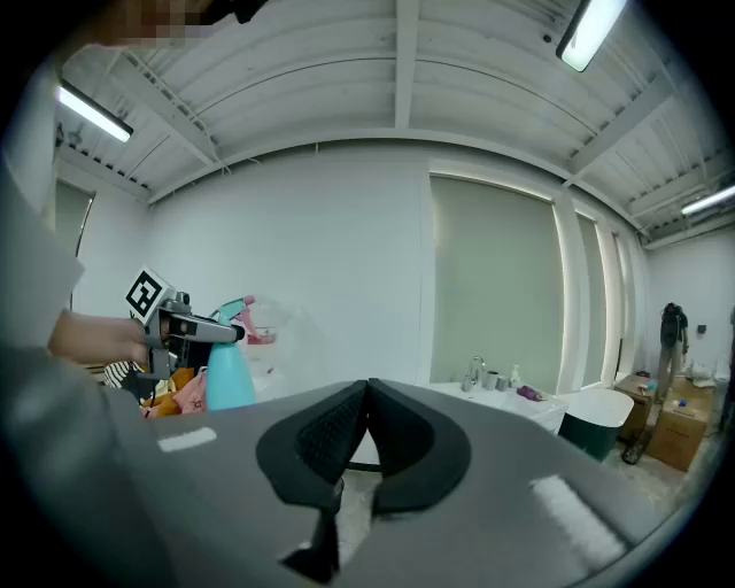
1. Checking: how far is the spot at pixel (447,279) from the spot at pixel (425,147), in metres? Leave out the unit.
1.147
2. At what distance from the camera does the spot at pixel (425,147) appear, in metres? Leave out the unit.
1.187
3. Need depth of the spot at pixel (451,379) from the camera. [metres] Leave out the unit.
1.169
